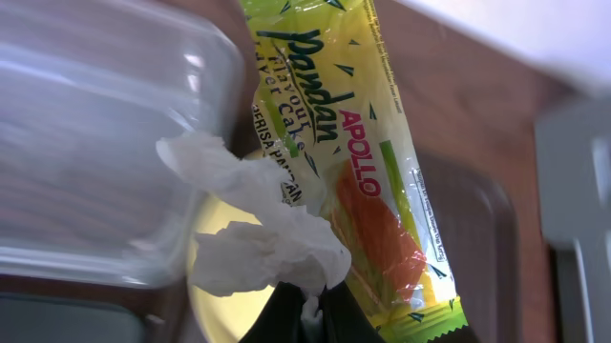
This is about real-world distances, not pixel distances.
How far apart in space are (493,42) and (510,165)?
16.5cm

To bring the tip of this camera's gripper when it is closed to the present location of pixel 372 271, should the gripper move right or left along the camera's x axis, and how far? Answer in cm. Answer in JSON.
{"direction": "right", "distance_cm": 2.5}

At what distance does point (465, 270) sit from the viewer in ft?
0.967

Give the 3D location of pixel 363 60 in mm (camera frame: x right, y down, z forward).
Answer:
(22, -46, 126)

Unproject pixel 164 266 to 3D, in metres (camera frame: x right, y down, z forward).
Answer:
(-0.099, 0.065, 0.214)

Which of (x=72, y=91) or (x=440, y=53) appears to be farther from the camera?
(x=440, y=53)

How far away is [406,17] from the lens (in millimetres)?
362

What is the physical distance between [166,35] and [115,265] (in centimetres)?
18.9

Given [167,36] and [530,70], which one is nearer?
[167,36]

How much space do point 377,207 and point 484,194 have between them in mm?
259

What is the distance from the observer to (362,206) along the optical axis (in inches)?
4.85

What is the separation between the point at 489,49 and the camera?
39.6 centimetres

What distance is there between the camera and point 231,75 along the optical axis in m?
0.272

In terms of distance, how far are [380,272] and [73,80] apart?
10.00 inches

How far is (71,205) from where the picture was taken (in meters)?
0.206

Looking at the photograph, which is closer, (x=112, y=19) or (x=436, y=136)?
(x=112, y=19)

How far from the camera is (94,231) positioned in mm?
207

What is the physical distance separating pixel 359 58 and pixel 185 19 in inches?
8.48

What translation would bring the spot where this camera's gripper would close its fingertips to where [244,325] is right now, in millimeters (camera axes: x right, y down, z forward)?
(-44, 75, 123)

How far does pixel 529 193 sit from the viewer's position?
0.351 m

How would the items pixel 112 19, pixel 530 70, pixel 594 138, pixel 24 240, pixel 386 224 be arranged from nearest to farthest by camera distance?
pixel 386 224 → pixel 24 240 → pixel 112 19 → pixel 594 138 → pixel 530 70

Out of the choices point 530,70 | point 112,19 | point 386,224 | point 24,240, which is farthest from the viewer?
point 530,70

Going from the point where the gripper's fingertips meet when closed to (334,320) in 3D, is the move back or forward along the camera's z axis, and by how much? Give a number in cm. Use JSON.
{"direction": "back", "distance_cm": 3.3}

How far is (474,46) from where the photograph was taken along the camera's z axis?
0.389 metres

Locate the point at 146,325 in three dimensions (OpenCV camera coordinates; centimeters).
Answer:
(-10.8, 10.2, 20.4)

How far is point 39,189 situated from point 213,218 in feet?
0.375

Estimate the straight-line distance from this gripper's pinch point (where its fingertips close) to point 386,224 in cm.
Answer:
4.2
